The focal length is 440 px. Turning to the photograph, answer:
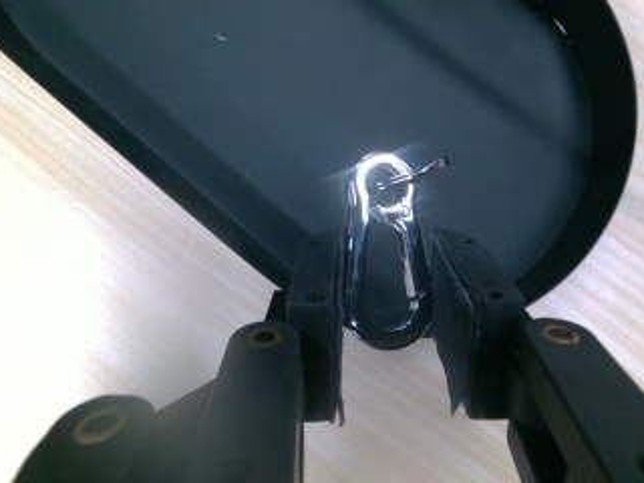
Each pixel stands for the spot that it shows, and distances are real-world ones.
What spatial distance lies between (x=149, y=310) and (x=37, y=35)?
12.9 centimetres

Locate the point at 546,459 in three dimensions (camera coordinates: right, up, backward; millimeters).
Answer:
(33, -32, -62)

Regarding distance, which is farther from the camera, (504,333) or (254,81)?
(254,81)

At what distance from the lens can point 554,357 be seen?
62 mm

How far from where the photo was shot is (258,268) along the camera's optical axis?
0.19 m

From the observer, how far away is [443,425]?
0.19m

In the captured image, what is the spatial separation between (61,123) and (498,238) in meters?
0.20

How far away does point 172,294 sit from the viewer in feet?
0.65

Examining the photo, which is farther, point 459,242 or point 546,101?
point 546,101

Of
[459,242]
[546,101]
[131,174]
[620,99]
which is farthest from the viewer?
[131,174]

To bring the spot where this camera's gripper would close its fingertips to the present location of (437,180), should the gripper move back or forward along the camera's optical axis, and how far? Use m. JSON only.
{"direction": "forward", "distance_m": 0.070}

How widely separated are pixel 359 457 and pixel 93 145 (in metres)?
0.18

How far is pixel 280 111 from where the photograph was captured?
0.612 feet

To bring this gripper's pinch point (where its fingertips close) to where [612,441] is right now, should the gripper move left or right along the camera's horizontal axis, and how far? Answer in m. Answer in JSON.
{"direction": "right", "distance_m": 0.017}

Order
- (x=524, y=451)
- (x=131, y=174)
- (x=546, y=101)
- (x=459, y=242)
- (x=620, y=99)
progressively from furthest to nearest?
(x=131, y=174), (x=546, y=101), (x=620, y=99), (x=459, y=242), (x=524, y=451)

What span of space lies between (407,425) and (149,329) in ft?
0.40

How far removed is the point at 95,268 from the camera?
20.2 cm

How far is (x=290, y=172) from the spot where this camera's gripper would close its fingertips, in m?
0.09

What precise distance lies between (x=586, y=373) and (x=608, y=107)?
143 mm

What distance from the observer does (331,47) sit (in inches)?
7.16

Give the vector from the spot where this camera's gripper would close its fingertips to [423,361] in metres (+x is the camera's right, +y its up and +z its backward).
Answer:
(0.029, -0.046, -0.077)

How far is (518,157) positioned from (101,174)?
180 millimetres

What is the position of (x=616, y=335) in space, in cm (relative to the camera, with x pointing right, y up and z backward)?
(12.7, -4.0, -17.9)

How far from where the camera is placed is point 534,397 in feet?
0.21

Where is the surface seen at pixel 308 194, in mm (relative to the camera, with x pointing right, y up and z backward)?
(-5, 20, -188)

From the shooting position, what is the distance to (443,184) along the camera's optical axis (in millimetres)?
181
